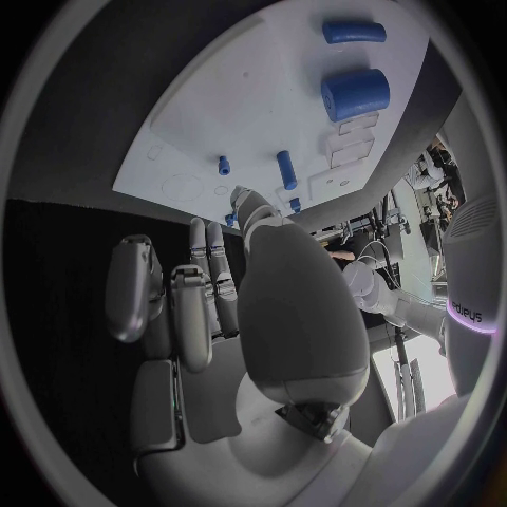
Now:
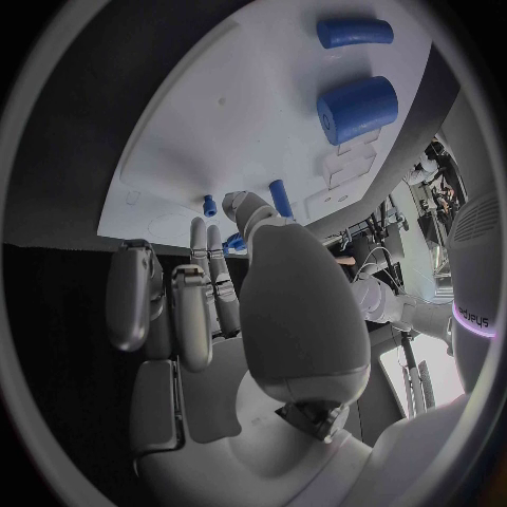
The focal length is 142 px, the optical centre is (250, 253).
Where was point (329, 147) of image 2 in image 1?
[331, 127]
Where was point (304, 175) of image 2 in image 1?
[308, 153]
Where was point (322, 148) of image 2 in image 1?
[325, 128]
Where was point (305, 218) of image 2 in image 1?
[308, 199]
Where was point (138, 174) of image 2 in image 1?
[166, 128]
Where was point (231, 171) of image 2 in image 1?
[245, 137]
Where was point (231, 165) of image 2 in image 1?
[246, 131]
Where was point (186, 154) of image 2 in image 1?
[210, 115]
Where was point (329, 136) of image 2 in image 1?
[330, 114]
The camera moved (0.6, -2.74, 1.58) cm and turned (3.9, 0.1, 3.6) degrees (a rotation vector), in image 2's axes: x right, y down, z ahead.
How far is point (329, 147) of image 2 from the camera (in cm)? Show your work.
Match in image 1: (331, 127)
Lens distortion: too large to triangulate
Depth by eye ≈ 12.7 cm
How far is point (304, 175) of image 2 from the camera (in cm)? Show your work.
Match in image 1: (308, 153)
Lens distortion: too large to triangulate
Depth by eye ≈ 16.7 cm
